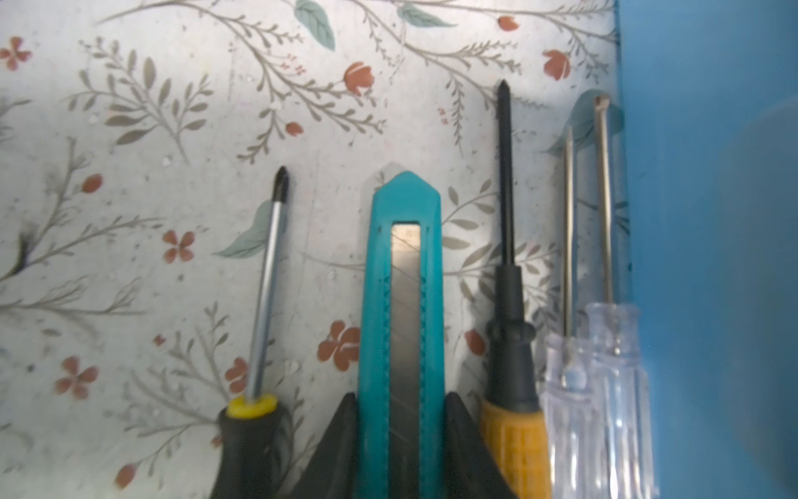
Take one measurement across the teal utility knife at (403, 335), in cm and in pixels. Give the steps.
Physical span ~ 2.6 cm
Endpoints: (361, 335), (442, 335)
Span in pixels = 442 - 361 = 81 px
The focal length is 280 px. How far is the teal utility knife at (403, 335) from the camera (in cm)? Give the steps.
Depth = focal length * physical span / span in pixels = 280 * 2.6 / 81 = 9.0 cm
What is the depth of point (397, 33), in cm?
10.9
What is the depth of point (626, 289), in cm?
10.2
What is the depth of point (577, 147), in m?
0.107
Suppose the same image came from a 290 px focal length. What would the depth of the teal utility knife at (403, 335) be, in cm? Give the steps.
Depth = focal length * physical span / span in pixels = 290 * 2.6 / 81 = 9.3 cm
